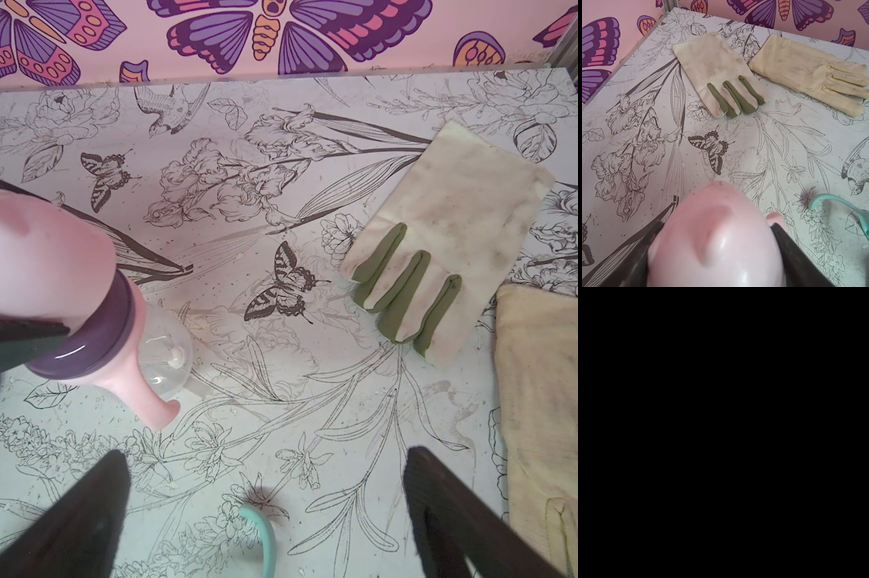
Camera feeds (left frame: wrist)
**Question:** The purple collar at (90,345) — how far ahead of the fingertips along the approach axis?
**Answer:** The gripper's remaining advance to be level with the purple collar at (90,345) is 0.077 m.

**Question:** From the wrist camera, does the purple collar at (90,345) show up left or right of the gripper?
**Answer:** To grasp the purple collar at (90,345), the jaws have to slide left.

